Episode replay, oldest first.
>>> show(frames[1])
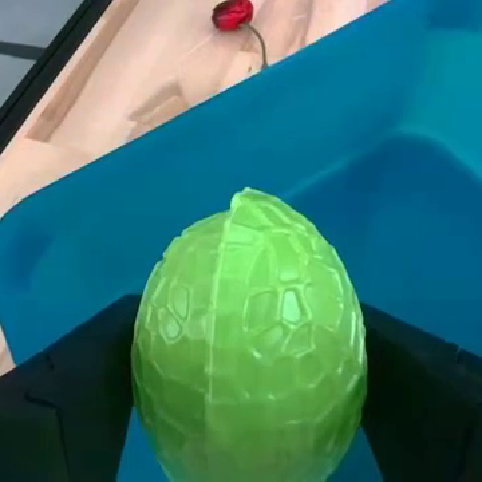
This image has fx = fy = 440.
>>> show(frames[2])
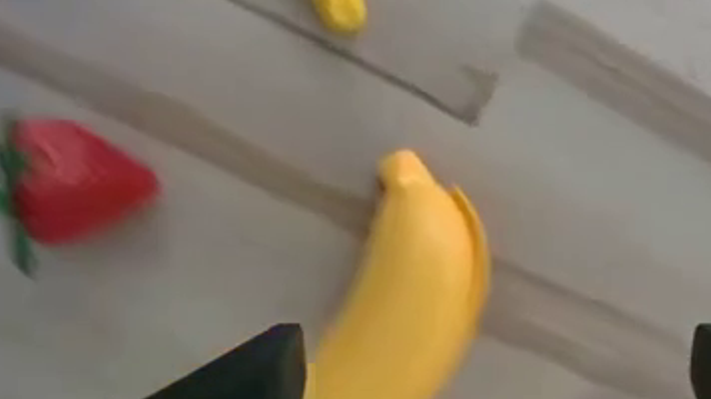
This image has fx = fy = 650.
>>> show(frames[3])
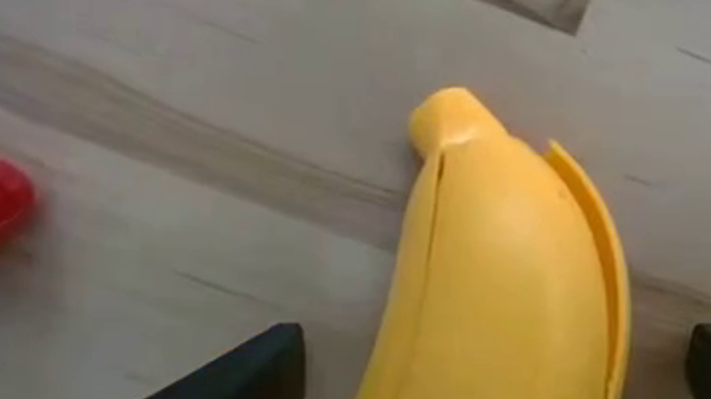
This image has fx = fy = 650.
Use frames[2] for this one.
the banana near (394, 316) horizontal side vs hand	left
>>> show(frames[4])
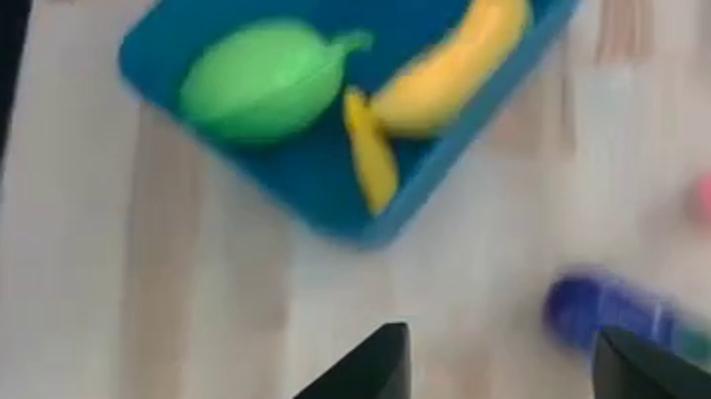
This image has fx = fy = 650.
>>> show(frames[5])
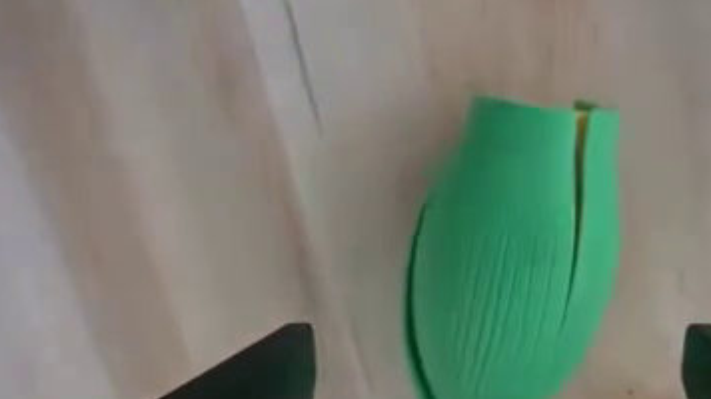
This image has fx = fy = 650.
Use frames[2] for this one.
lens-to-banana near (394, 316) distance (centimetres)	17.7
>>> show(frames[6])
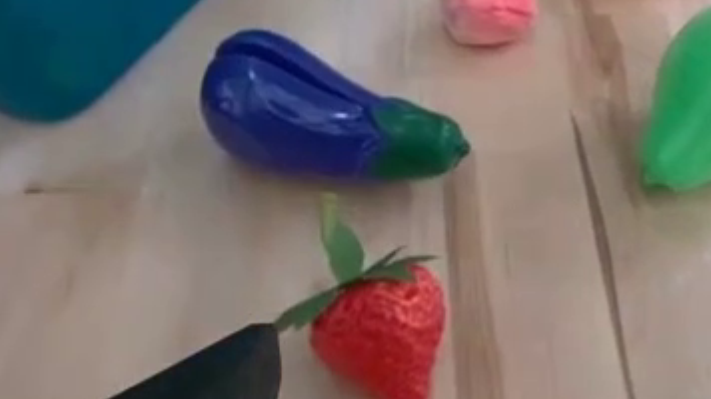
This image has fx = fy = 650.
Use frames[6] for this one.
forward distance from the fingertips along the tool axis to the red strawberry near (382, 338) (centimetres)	3.2
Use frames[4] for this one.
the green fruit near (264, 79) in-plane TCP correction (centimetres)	8.9 to the left, then 2.4 up
